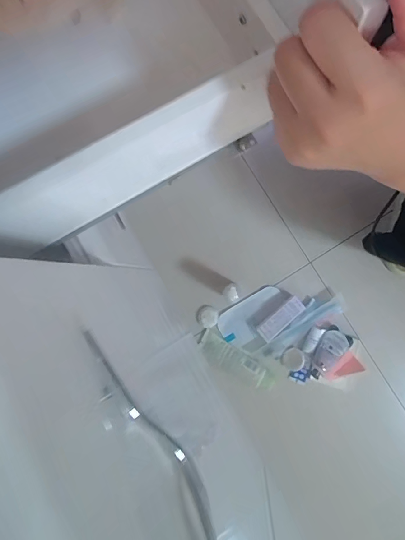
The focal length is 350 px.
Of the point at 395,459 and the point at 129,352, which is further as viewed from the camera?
the point at 395,459

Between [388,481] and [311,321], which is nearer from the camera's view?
[311,321]

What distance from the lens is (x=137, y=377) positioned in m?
0.714

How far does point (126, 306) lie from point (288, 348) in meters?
0.323

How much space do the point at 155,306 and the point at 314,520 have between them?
26.23 inches

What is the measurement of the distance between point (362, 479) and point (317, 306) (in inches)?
21.92

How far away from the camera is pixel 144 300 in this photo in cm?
71.5

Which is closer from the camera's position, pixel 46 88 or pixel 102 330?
pixel 46 88

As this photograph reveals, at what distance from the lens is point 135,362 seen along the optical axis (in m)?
0.714

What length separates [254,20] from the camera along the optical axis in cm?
20.2

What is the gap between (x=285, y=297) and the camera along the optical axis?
0.708 meters

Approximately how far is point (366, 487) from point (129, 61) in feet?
3.488

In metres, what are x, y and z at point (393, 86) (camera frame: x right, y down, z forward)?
(0.084, -0.081, 0.135)

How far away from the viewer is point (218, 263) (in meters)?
0.729

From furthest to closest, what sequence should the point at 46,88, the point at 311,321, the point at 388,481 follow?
the point at 388,481 > the point at 311,321 > the point at 46,88

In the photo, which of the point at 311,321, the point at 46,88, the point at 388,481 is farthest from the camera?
the point at 388,481

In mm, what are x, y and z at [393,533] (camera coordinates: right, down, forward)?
(399, 533, 779)

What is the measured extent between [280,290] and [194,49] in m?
0.523

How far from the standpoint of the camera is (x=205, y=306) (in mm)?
725

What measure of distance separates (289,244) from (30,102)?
0.548m

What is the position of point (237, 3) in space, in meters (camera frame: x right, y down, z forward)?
(0.023, -0.181, 0.210)

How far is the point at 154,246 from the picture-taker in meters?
0.714

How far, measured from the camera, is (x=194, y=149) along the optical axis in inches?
10.47
